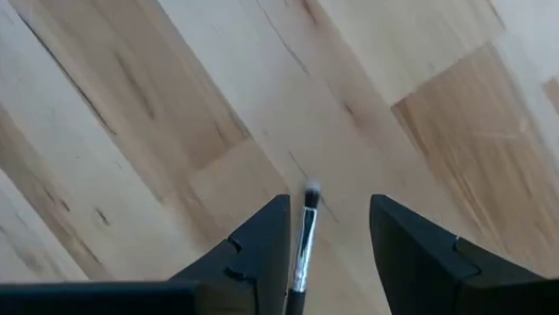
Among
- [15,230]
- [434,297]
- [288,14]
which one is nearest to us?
[434,297]

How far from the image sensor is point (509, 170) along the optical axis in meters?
0.11

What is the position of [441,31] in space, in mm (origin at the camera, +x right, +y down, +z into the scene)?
(50, -39, 102)

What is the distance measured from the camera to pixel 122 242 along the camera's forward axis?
0.13 m

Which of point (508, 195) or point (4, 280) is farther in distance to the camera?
point (4, 280)

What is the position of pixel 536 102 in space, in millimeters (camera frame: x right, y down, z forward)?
(80, -17, 102)

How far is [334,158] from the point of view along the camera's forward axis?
114 millimetres

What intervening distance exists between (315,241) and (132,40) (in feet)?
0.30

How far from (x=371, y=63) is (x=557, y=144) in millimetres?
65

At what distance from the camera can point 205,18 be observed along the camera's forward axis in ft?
0.37

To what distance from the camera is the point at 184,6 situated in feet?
0.37

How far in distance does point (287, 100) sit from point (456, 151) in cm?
5.7

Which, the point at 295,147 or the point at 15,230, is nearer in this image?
the point at 295,147

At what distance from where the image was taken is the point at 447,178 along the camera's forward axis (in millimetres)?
110

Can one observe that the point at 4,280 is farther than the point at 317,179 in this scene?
Yes

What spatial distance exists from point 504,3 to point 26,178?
17.2 centimetres

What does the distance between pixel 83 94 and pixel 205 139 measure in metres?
0.04

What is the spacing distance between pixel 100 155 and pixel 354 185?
3.52 inches

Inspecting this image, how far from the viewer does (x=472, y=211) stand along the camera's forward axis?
0.364 ft

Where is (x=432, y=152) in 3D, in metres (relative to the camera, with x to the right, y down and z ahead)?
(0.050, -0.002, 0.109)

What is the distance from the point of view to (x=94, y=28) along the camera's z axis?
0.386 ft

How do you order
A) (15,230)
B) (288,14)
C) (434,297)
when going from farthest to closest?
(15,230) → (288,14) → (434,297)

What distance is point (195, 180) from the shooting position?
0.12m
